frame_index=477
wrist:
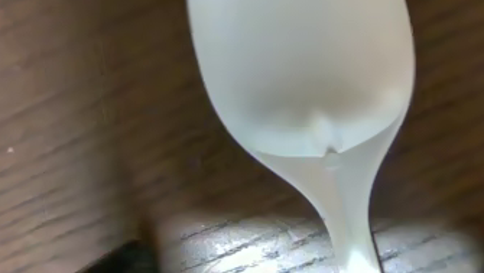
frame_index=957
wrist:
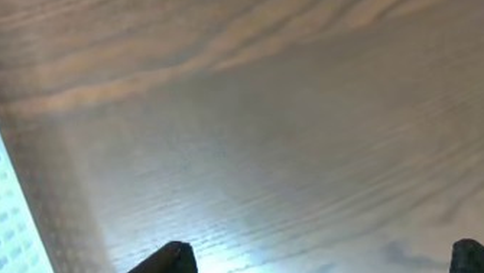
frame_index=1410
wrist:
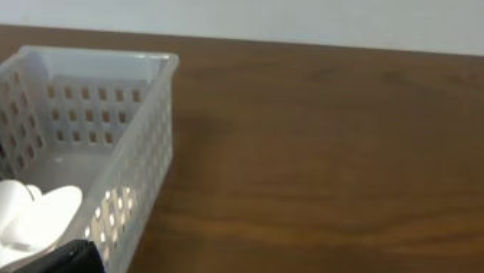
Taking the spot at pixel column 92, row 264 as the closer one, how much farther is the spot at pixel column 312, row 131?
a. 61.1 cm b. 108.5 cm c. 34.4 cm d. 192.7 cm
c. 34.4 cm
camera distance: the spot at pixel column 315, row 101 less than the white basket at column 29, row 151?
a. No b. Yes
a. No
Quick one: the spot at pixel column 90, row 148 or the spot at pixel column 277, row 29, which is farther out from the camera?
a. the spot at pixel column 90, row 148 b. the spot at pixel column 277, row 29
b. the spot at pixel column 277, row 29
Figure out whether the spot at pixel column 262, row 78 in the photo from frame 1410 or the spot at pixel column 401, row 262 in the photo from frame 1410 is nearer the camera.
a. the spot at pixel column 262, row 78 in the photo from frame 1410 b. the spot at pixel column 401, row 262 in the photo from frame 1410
b. the spot at pixel column 401, row 262 in the photo from frame 1410
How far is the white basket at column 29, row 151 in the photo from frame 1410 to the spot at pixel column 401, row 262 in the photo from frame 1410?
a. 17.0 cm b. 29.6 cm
b. 29.6 cm
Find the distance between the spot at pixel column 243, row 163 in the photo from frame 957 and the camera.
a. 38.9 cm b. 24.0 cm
a. 38.9 cm
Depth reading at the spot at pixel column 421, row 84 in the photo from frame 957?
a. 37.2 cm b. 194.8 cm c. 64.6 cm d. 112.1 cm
a. 37.2 cm
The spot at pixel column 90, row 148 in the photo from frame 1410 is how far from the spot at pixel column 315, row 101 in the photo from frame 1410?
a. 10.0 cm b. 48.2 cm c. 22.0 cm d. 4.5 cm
c. 22.0 cm
